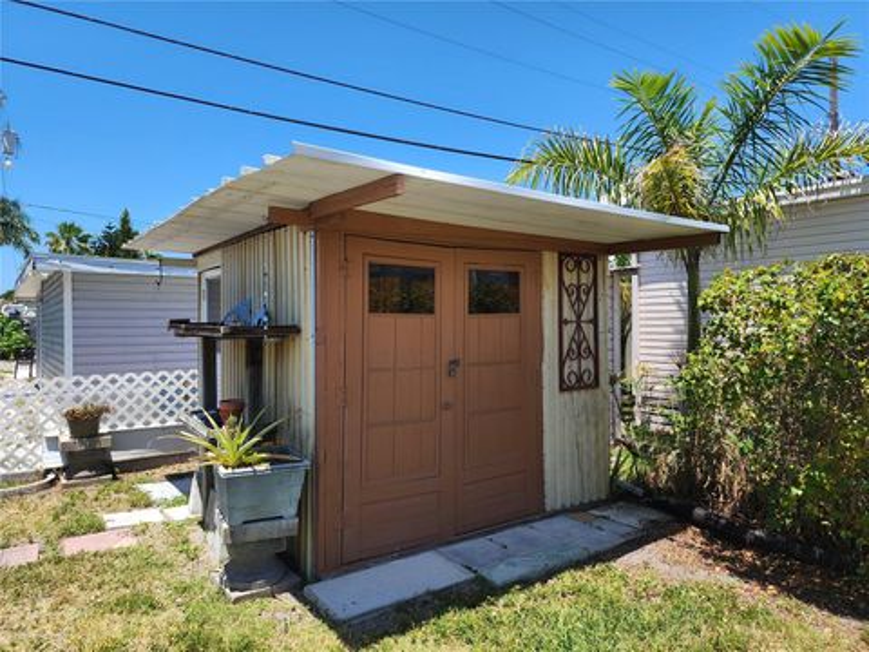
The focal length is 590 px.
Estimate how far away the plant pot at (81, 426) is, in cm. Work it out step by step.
Edge pixels: (68, 428), (100, 427)
Real size ≈ 33.6 cm
Size in pixels = sqrt((100 - 68)^2 + (428 - 427)^2) = 32 px
Depth = focal length * real size / size in pixels = 590 * 33.6 / 32 = 619.5 cm
